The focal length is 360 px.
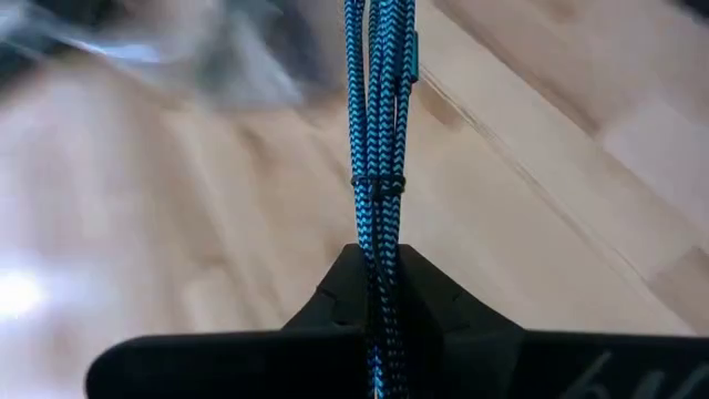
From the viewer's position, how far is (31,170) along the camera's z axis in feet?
1.05

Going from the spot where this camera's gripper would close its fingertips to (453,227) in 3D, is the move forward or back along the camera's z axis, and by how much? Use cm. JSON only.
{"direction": "forward", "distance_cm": 8.8}

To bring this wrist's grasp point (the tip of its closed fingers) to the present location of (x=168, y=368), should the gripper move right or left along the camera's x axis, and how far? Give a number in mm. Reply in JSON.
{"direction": "left", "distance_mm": 29}

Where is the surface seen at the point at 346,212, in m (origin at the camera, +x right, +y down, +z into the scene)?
(-0.006, 0.006, 0.219)

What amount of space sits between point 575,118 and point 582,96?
1.4 centimetres

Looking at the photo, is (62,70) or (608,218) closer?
(608,218)

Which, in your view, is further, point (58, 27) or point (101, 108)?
point (58, 27)

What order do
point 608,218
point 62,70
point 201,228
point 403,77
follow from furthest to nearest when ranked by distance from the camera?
point 62,70, point 201,228, point 608,218, point 403,77

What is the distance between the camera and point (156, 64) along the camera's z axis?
31.7cm

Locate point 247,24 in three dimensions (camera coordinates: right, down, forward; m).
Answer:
(-0.092, -0.150, 0.302)

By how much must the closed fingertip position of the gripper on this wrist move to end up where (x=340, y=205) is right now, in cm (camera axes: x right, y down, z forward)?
(-2.0, -1.7, 11.2)

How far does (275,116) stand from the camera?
259 millimetres

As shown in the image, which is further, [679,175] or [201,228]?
[201,228]

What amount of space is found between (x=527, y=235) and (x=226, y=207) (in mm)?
189

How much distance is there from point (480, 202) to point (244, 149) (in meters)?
0.17

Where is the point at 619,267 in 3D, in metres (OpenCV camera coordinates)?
(0.125, 0.031, 0.169)

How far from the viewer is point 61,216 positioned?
0.29m

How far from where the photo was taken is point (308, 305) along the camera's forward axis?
7.0 centimetres

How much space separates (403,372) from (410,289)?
20mm

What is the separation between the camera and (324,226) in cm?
22.0

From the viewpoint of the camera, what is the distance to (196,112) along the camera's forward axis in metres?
0.28

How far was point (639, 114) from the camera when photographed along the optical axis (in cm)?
18.8

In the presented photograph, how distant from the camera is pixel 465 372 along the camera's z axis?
49mm

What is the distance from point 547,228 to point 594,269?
28 millimetres

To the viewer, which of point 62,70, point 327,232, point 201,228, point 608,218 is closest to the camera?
point 608,218

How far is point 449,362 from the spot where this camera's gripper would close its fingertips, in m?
0.06
